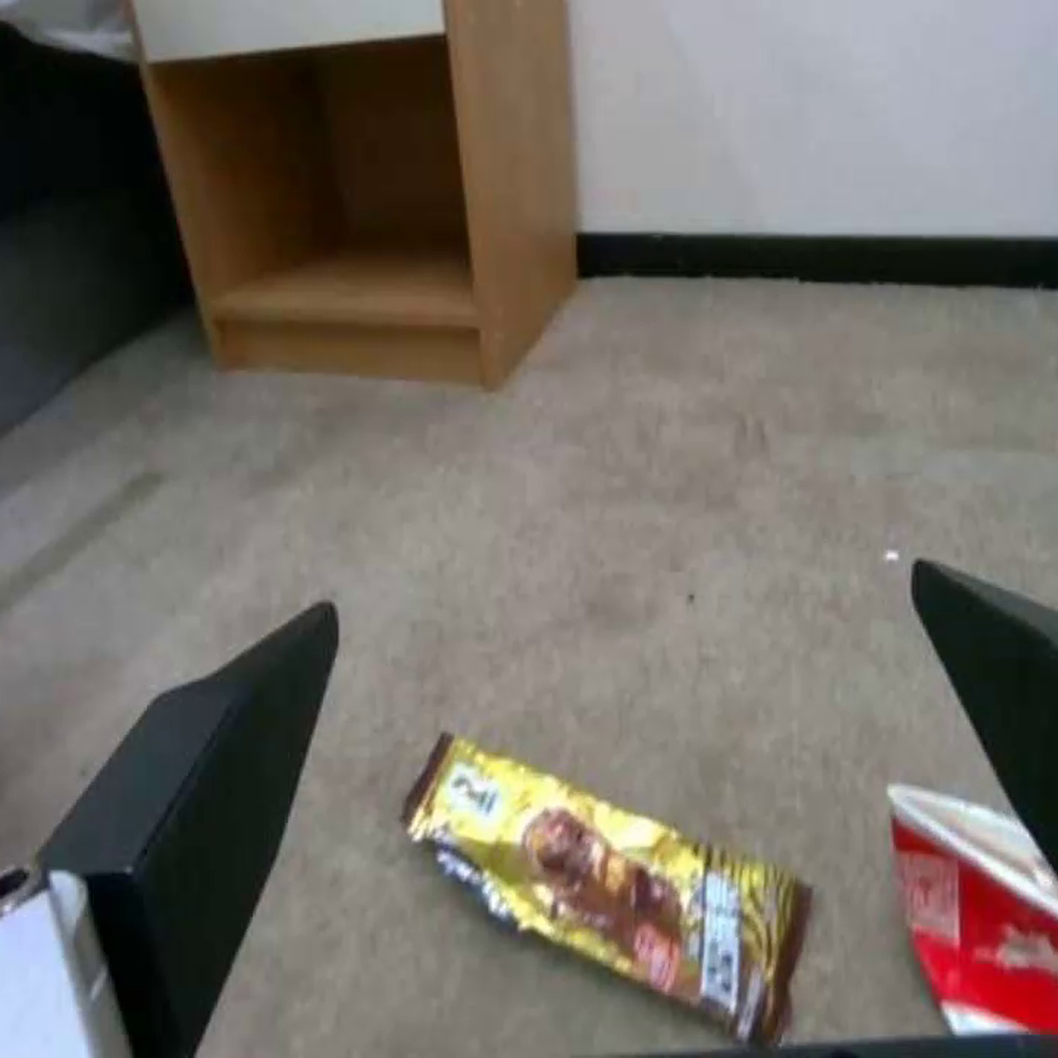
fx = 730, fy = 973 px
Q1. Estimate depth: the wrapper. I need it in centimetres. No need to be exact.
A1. 35

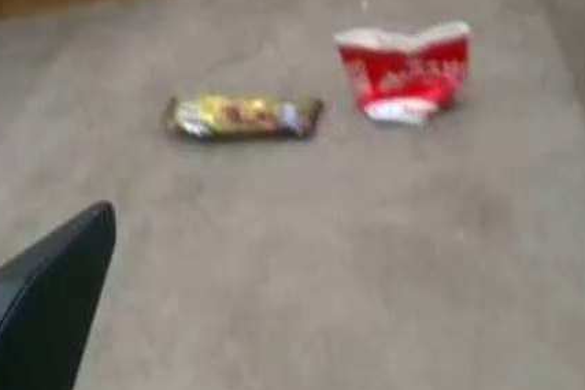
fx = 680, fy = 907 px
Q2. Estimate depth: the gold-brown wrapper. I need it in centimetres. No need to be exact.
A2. 86

